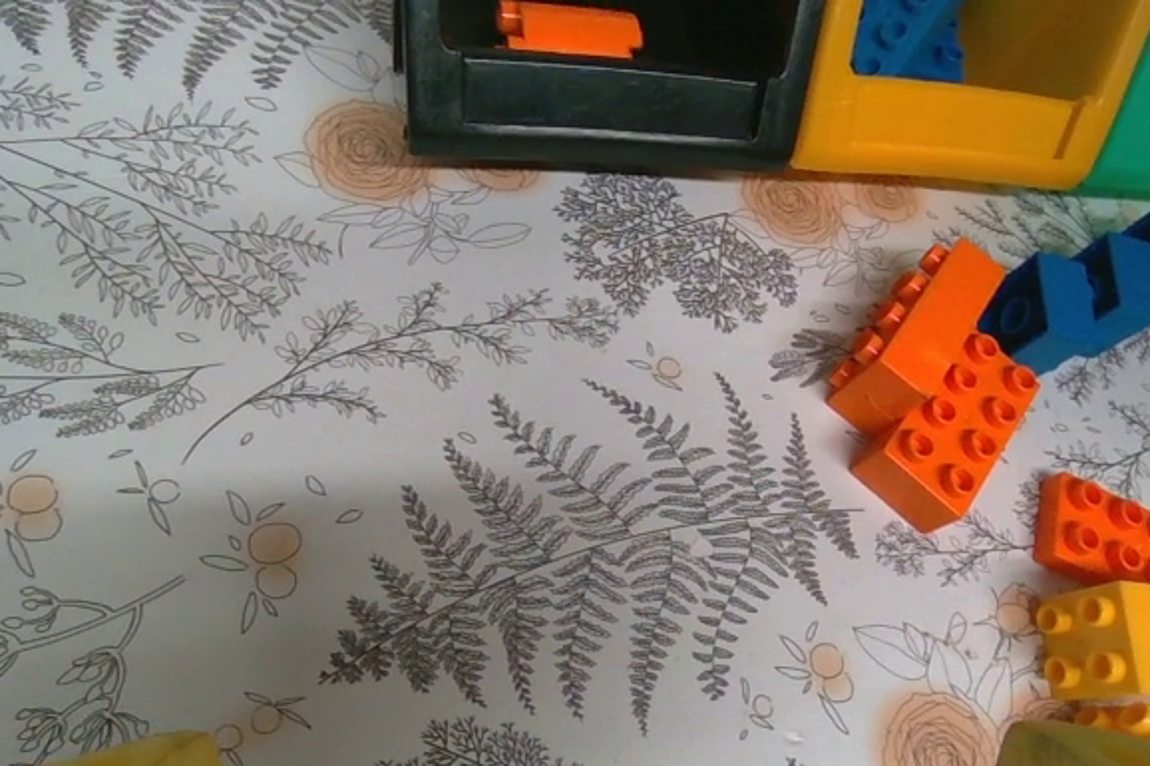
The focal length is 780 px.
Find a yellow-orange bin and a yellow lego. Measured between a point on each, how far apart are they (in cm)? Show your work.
Yellow-orange bin: at (1029, 118), depth: about 26.4 cm
Yellow lego: at (1121, 641), depth: about 21.7 cm
Gap across the image: about 17.0 cm
Depth gap = 26.4 - 21.7 = 4.7 cm
Total distance = sqrt(gap across the image^2 + depth gap^2) = sqrt(17.0^2 + 4.7^2) = 17.6 cm
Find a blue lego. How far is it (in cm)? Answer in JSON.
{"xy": [900, 30], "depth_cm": 26.7}
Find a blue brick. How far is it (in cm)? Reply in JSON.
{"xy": [1037, 317], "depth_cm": 25.5}
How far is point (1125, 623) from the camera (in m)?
0.217
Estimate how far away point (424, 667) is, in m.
0.197
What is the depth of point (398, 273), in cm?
23.2
